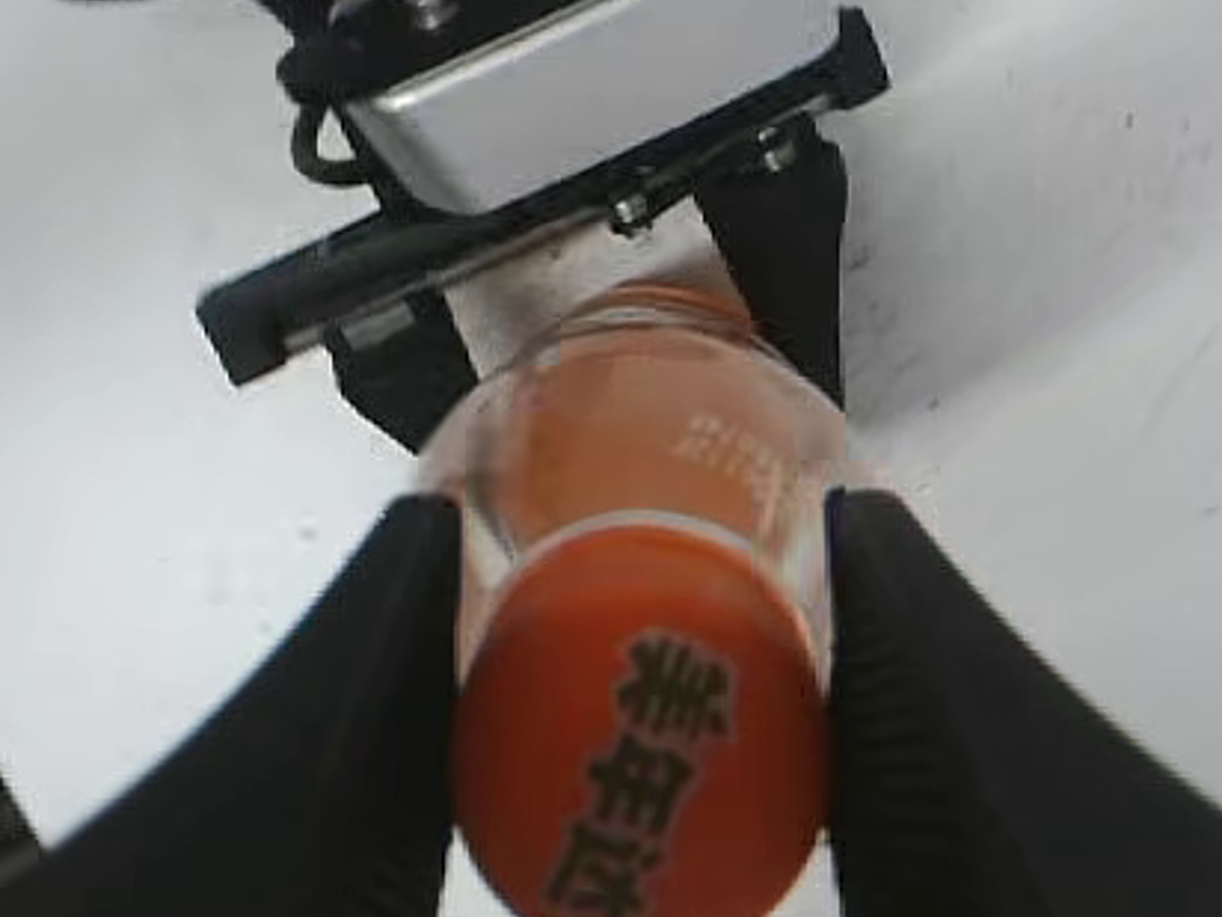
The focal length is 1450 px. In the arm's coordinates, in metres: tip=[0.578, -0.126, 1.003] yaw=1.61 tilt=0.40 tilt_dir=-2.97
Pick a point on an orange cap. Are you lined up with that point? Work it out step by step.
Orange cap: pixel (642, 737)
Going straight down, the gripper lands at: (648, 615)
Offset right in the picture ≈ 0.001 m
Offset up in the picture ≈ -0.004 m
Picture right, in the arm's axes = (cos(yaw), sin(yaw)) = (cos(1.61), sin(1.61)) = (-0.039, 0.999)
Picture up, in the arm's axes = (-sin(yaw), cos(yaw)) = (-0.999, -0.039)
Move = offset right × picture right + offset up × picture up = 0.001 × (-0.039, 0.999) + (-0.004) × (-0.999, -0.039) = (0.004, 0.001) m
Target = tip + move = (0.578, -0.126) + (0.004, 0.001) = (0.582, -0.125) m
Length of the move = √(0.004² + 0.001²) = 0.004 m
Lined up (within 0.02 m)? 0.004 < 0.02, so yes
